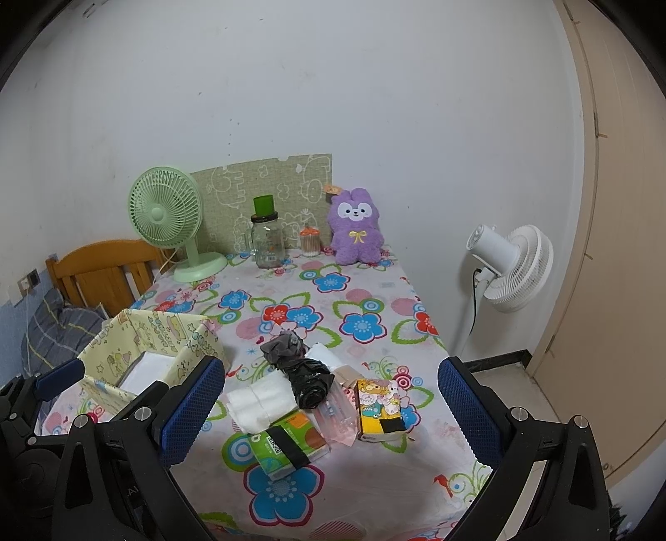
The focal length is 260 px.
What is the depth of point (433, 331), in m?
0.410
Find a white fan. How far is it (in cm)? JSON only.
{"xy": [519, 261], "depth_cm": 58.5}
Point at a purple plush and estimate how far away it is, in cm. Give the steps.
Location: (352, 214)
Endpoints: (331, 229), (377, 224)
Size in the image = sqrt((377 - 331)^2 + (229 - 224)^2) = 46 px
Real size: about 12.2 cm
Distance = focal length * real size / size in the image = 260 * 12.2 / 46 = 69.0 cm
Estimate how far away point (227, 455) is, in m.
0.230
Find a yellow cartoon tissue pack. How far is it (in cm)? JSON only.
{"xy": [378, 397], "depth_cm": 26.8}
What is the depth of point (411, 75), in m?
0.534
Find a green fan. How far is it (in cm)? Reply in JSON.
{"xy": [165, 205], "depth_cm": 48.5}
